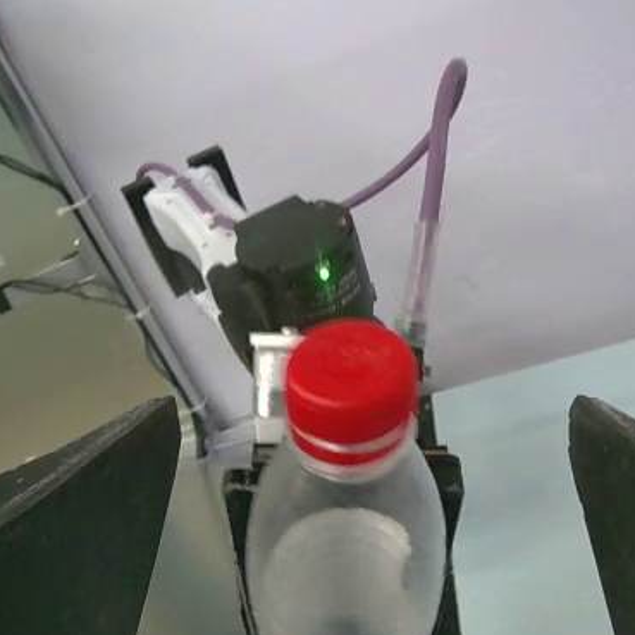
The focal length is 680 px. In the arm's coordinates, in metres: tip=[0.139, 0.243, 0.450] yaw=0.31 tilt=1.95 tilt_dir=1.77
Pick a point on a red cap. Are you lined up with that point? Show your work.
Red cap: at (353, 376)
Where the gripper would land if lowered straight down: (372, 408)
Offset right in the image ≈ -0.003 m
Offset up in the image ≈ 0.008 m
Image right, in the arm's axes = (cos(yaw), sin(yaw)) = (cos(0.31), sin(0.31)) = (0.952, 0.305)
Image up, in the arm's axes = (-sin(yaw), cos(yaw)) = (-0.305, 0.952)
Move = offset right × image right + offset up × image up = -0.003 × (0.952, 0.305) + 0.008 × (-0.305, 0.952) = (-0.005, 0.007) m
New position = tip + move = (0.139, 0.243) + (-0.005, 0.007) = (0.134, 0.250) m
Distance to move = √((-0.005)² + 0.007²) = 0.009 m
Lined up (within 0.02 m)? 0.009 < 0.02, so yes
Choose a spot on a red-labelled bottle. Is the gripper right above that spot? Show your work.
Red-labelled bottle: at (345, 527)
Where the gripper would land if lowered straight down: (372, 408)
Offset right in the image ≈ -0.019 m
Offset up in the image ≈ 0.008 m, ignoring height (the point only appears below the landing spot because of the viewpoint)
Image right, in the arm's axes = (cos(yaw), sin(yaw)) = (cos(0.31), sin(0.31)) = (0.952, 0.305)
Image up, in the arm's axes = (-sin(yaw), cos(yaw)) = (-0.305, 0.952)
Move = offset right × image right + offset up × image up = -0.019 × (0.952, 0.305) + 0.008 × (-0.305, 0.952) = (-0.021, 0.002) m
New position = tip + move = (0.139, 0.243) + (-0.021, 0.002) = (0.118, 0.245) m
Distance to move = √((-0.021)² + 0.002²) = 0.021 m
Lined up (within 0.02 m)? 0.021 ≥ 0.02, so no
